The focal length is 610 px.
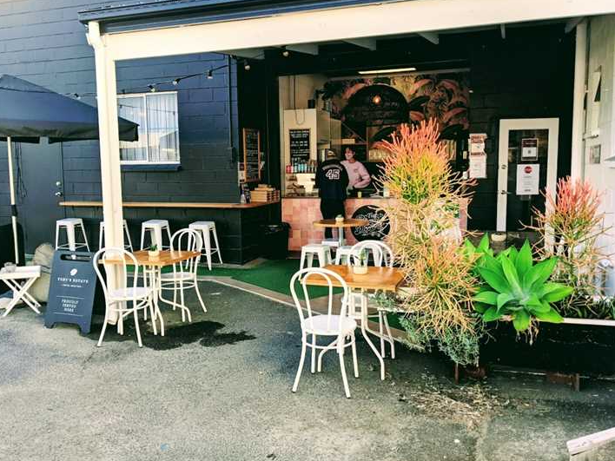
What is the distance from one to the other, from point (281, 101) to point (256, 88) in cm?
83

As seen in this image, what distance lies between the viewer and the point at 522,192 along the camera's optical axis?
329 inches

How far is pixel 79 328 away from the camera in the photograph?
18.2 ft

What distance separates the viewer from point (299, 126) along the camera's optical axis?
10.1 m

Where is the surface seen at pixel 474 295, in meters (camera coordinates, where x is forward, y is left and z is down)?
(4.02, -1.10, 0.43)

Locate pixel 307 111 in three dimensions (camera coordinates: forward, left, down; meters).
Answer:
(10.06, 0.00, -1.97)

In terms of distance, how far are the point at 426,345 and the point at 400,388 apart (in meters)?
0.36

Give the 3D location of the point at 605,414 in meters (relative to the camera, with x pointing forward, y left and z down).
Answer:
(3.67, -1.77, 1.09)

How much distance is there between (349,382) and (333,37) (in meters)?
2.63

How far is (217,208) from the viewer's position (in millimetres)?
8740

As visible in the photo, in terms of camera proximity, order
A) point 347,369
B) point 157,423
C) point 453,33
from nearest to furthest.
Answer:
point 157,423
point 347,369
point 453,33

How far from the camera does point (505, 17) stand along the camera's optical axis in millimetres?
4316

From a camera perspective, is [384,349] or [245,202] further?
[245,202]

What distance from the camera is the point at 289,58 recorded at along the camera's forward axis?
9.65 m

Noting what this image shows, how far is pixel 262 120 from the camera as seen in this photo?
9.58 meters

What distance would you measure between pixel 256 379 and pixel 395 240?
4.55 ft

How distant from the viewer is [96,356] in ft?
15.9

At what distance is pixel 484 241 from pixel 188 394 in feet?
7.56

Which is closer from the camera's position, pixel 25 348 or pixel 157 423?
pixel 157 423

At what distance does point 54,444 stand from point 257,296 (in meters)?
3.51

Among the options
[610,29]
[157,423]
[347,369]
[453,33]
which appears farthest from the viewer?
[453,33]

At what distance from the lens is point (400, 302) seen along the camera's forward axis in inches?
179

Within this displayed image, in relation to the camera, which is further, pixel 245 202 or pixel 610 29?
pixel 245 202
